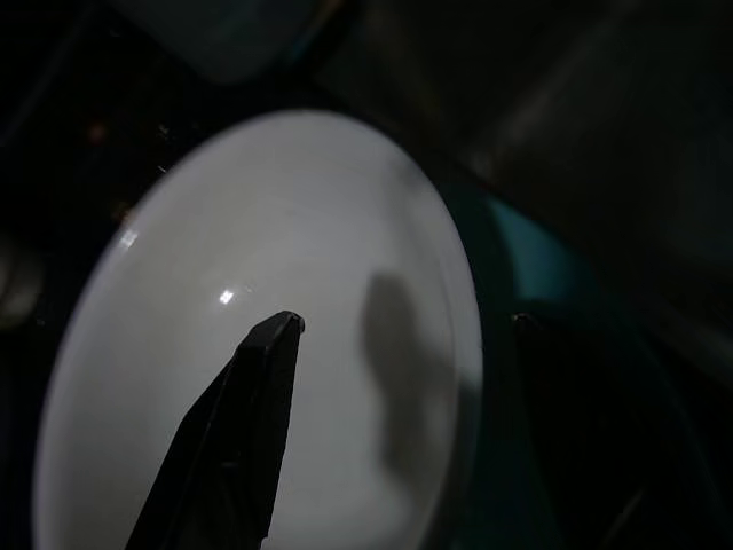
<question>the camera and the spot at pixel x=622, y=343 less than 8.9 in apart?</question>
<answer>yes</answer>
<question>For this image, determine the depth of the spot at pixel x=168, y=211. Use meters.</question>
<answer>0.169 m</answer>
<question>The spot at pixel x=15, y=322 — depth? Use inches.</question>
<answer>12.1 in</answer>
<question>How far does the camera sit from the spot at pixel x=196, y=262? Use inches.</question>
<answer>7.0 in</answer>
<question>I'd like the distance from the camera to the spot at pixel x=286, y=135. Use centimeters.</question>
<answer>14.2 cm</answer>
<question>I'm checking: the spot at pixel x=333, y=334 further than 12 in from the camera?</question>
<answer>no</answer>
